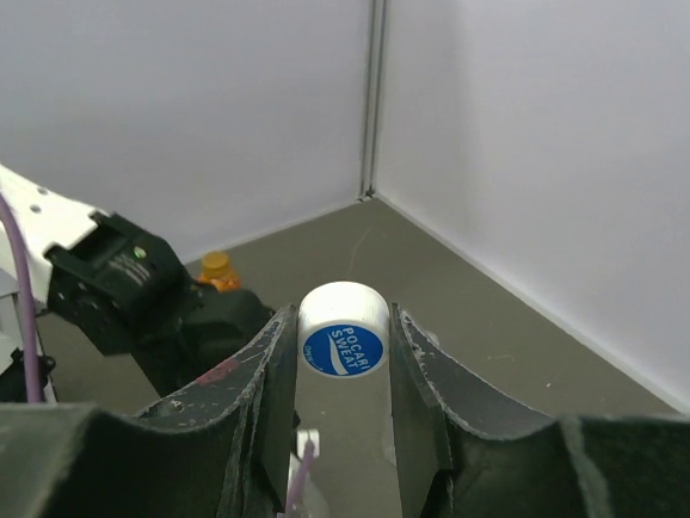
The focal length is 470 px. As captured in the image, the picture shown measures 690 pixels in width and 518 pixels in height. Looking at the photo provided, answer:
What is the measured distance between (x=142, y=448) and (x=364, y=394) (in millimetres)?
651

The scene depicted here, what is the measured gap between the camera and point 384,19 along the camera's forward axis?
0.909 meters

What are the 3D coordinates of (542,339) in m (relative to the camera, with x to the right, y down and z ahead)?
(0.324, 0.132, 0.758)

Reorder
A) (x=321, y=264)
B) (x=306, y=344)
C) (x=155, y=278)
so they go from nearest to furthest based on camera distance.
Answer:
(x=306, y=344)
(x=155, y=278)
(x=321, y=264)

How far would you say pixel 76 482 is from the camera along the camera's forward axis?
0.104ft

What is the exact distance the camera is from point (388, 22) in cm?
91.2

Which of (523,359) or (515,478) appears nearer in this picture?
(515,478)

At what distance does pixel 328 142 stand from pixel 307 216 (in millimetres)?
167

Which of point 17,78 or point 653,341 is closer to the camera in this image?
point 17,78

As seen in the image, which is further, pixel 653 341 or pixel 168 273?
pixel 653 341

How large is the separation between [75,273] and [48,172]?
1.741ft

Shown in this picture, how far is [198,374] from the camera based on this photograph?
1.184 feet

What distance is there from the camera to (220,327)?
1.088 feet

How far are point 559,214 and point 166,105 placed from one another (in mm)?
671

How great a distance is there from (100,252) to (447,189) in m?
0.731

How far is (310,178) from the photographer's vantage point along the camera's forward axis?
1.040 meters

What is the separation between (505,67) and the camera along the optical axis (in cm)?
73.8

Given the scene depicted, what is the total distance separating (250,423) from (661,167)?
70.2cm

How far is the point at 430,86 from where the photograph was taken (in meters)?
0.883

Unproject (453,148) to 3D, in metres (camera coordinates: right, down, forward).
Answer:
(0.208, -0.212, 0.890)

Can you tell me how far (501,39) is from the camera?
28.58 inches

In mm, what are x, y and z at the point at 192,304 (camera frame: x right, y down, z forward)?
(-112, 34, 348)

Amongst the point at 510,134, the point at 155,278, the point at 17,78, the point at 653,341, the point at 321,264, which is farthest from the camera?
the point at 321,264
